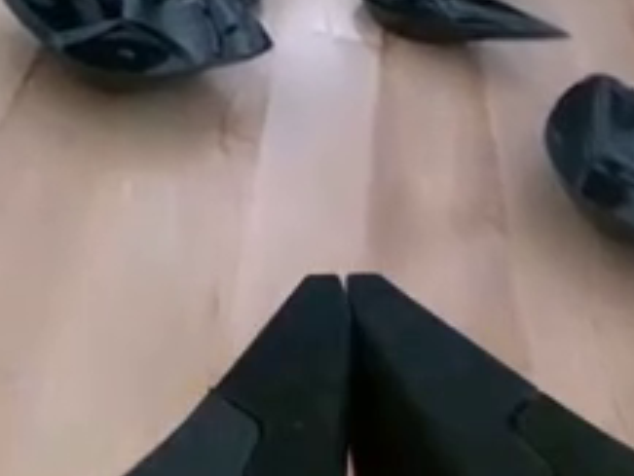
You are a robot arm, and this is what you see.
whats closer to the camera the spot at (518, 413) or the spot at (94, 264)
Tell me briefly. Closer: the spot at (518, 413)
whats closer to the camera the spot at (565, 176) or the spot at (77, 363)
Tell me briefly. Closer: the spot at (77, 363)
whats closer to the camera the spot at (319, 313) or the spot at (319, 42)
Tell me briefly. Closer: the spot at (319, 313)
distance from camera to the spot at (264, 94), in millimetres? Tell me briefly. 376 mm.
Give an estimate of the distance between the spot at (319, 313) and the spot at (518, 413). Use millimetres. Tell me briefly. Roughly 26 mm.
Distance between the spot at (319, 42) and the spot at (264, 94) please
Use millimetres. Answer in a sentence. The distance is about 53 mm.
